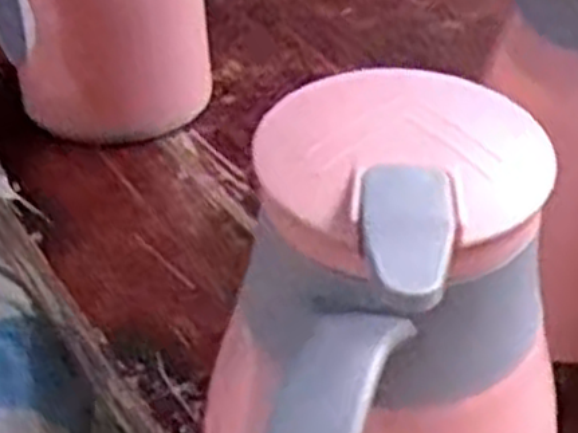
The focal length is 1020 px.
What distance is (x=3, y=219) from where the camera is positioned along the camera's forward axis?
73.8 cm

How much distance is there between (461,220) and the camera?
0.878 feet

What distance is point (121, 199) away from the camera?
701 mm

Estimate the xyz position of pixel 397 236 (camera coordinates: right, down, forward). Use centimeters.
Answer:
(2.8, 0.5, 26.1)

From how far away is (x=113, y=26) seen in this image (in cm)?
85.8

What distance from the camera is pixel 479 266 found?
279 millimetres

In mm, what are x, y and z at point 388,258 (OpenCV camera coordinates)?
(25, 11, 256)

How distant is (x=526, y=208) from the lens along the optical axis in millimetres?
281

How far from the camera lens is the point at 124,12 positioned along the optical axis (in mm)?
845

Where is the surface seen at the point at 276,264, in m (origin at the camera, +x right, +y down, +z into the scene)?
(-0.004, 0.015, 0.307)

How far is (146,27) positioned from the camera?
2.885 ft

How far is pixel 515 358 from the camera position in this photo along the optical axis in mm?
318

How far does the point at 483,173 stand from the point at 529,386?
0.275 feet
